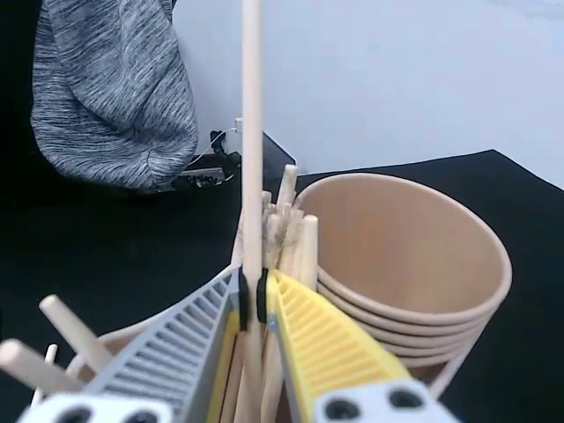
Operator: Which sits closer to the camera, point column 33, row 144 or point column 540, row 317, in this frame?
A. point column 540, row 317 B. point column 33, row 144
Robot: A
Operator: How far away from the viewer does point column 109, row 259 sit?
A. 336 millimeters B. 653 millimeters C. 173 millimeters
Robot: A
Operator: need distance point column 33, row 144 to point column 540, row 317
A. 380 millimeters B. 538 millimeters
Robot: B
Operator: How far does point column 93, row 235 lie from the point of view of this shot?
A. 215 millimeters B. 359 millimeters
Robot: B
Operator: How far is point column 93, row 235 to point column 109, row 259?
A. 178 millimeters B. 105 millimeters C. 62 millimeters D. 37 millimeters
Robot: D
